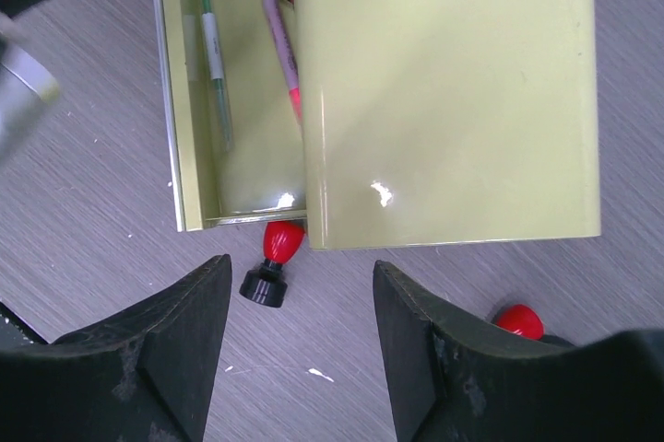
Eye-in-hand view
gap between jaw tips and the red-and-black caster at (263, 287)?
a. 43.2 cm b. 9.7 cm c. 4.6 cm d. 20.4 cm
d.
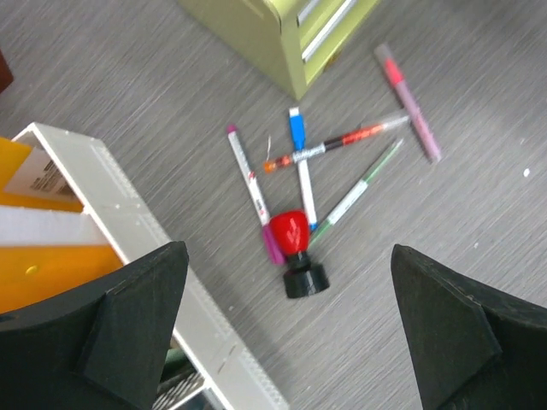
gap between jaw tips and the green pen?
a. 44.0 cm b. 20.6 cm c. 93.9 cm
b.
